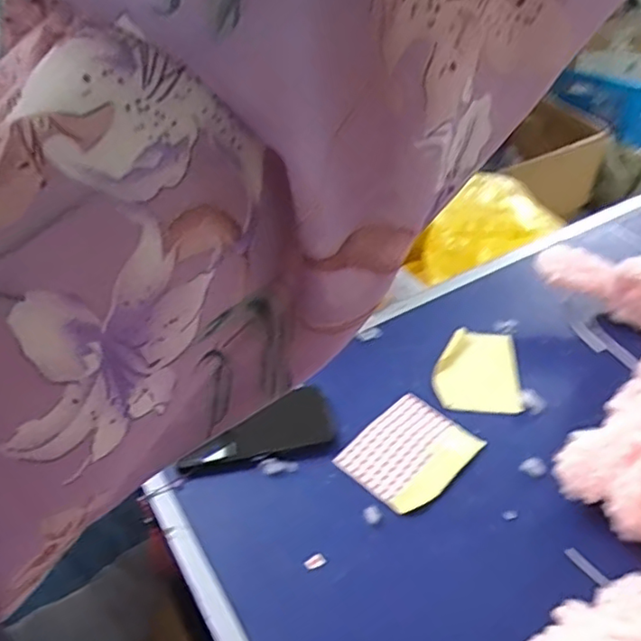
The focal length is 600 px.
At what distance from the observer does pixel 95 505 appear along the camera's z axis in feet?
0.451

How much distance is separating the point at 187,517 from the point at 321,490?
128mm

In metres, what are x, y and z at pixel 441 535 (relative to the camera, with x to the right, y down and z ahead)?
(0.110, 0.195, 0.548)

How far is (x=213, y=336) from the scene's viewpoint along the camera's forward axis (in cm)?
13.4

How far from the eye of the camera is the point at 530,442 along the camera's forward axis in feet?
2.032

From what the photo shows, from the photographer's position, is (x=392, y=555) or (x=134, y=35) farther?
(x=392, y=555)

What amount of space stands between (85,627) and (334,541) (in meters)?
0.374

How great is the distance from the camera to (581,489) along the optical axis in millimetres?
545

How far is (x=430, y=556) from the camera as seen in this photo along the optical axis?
0.536 meters

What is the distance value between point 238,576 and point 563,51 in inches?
19.79

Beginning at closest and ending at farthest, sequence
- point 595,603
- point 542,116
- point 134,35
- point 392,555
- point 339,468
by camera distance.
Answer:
1. point 134,35
2. point 595,603
3. point 392,555
4. point 339,468
5. point 542,116

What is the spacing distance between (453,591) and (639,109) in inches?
73.48

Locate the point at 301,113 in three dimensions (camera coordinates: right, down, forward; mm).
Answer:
(-3, -37, 108)

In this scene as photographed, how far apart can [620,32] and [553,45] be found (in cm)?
236.0

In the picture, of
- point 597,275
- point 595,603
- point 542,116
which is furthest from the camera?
point 542,116

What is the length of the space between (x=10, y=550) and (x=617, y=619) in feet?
1.498

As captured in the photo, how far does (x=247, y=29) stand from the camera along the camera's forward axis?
0.333 ft

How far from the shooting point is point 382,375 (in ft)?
2.245

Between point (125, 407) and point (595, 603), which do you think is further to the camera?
point (595, 603)

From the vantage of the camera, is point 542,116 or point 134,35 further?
point 542,116

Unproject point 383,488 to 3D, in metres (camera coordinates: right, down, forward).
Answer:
(0.061, 0.163, 0.585)

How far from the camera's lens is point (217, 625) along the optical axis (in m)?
0.491

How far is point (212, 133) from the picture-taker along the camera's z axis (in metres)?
0.115
